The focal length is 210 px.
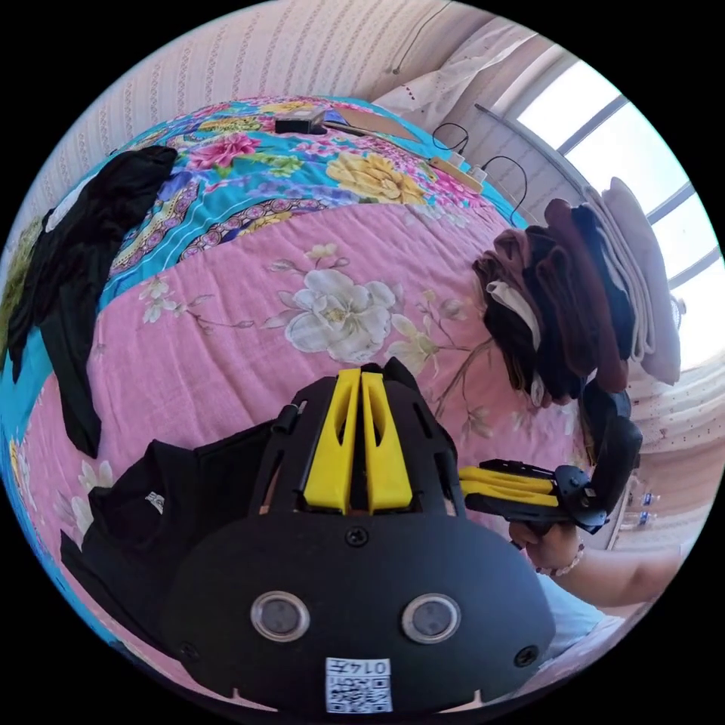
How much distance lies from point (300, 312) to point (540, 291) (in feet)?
1.227

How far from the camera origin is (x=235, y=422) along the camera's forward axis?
184mm

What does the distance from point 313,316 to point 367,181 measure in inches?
14.51

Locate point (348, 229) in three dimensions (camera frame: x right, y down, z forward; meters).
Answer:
(-0.028, -0.218, 0.288)

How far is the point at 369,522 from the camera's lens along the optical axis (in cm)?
5.0

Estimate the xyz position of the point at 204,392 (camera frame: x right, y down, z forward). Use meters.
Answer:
(-0.165, 0.023, 0.178)

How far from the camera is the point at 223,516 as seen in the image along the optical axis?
0.470ft

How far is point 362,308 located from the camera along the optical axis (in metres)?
0.255

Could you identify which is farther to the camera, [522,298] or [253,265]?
[522,298]

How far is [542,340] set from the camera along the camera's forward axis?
29.2 cm

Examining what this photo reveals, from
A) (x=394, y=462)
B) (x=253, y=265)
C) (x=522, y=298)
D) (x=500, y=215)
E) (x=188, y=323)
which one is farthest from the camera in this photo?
(x=500, y=215)

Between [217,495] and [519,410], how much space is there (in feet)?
1.474

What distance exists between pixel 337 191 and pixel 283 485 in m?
0.449

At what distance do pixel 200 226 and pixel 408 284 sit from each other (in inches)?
13.35

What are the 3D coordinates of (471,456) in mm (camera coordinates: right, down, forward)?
(148, 122, 263)

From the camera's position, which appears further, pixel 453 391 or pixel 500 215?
pixel 500 215

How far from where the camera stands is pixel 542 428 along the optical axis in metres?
0.330

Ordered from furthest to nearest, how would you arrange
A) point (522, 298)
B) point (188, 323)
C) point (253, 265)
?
point (522, 298)
point (253, 265)
point (188, 323)

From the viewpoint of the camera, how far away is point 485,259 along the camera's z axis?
13.86 inches

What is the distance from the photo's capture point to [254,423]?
19.0 cm

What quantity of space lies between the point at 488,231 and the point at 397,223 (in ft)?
1.049

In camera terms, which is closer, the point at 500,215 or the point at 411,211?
the point at 411,211

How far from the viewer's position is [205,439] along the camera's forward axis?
0.557ft
